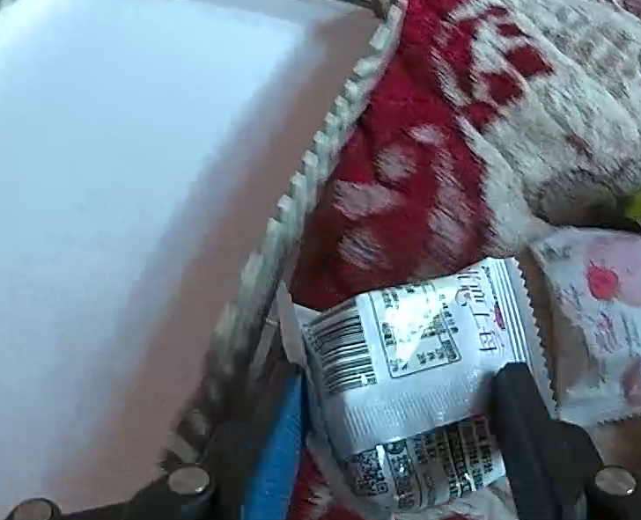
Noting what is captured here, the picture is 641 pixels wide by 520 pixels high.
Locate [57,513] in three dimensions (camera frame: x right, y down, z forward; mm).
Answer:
(-44, 41, 74)

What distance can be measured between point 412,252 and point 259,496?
0.503ft

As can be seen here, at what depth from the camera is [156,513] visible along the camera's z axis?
7.4cm

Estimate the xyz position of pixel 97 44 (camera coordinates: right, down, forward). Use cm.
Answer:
(-12.3, -11.2, 25.5)

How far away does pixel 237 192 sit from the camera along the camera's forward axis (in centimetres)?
21.5

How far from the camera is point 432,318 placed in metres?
0.118

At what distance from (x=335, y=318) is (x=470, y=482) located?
49mm

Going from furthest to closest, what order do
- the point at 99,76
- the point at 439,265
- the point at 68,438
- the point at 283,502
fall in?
1. the point at 99,76
2. the point at 439,265
3. the point at 68,438
4. the point at 283,502

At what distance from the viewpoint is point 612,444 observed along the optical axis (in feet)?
0.599

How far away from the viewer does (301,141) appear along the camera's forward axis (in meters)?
0.228

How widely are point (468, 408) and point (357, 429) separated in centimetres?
2.5

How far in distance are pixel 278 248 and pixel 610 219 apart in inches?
5.74

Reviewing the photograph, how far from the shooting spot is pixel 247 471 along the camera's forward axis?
86 mm

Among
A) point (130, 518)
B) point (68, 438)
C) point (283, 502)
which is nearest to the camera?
point (130, 518)

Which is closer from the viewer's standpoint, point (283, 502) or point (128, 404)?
point (283, 502)

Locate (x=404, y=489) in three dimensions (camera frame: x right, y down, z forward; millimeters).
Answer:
(17, 51, 110)

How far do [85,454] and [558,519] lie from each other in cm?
14.8

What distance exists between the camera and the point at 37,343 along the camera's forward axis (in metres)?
0.178

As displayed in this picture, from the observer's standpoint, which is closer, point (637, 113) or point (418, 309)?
point (418, 309)

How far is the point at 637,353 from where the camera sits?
0.178 meters

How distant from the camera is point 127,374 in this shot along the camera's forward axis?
0.175m

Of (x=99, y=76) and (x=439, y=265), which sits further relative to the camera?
(x=99, y=76)

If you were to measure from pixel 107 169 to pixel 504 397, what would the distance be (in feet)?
0.603
